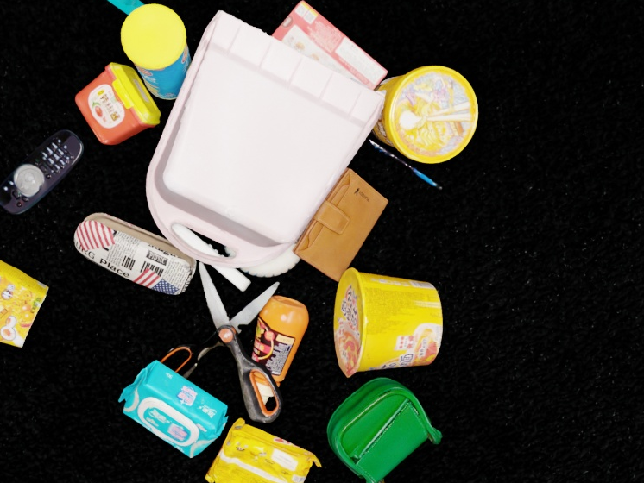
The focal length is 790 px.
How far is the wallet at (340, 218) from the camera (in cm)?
104.2
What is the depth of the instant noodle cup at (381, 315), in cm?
102.4
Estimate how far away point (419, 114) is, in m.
0.961
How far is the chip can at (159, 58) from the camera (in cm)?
96.9
